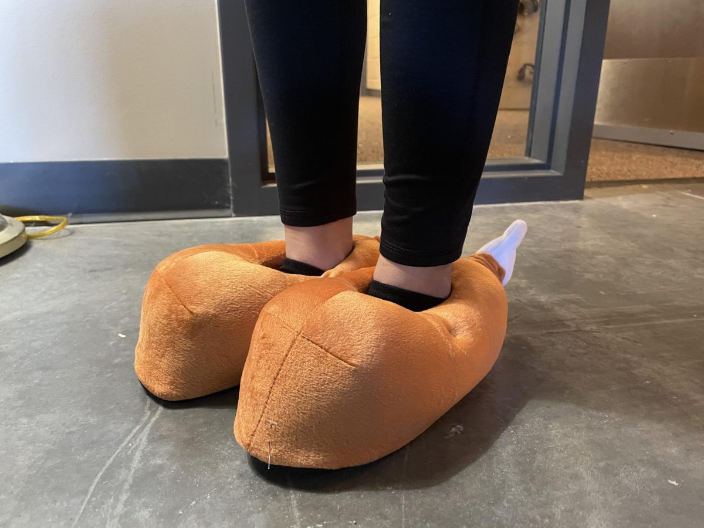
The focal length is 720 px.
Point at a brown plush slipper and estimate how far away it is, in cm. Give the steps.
Location: (363, 366)
Endpoints: (234, 423), (507, 305)
Size in the image = sqrt((507 - 234)^2 + (423 - 305)^2) = 297 px
Physical size: about 26.0 cm
Depth = focal length * physical size / size in the image = 720 * 26.0 / 297 = 63.0 cm
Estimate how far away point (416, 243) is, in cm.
67.7
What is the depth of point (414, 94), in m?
0.636
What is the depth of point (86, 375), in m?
0.792
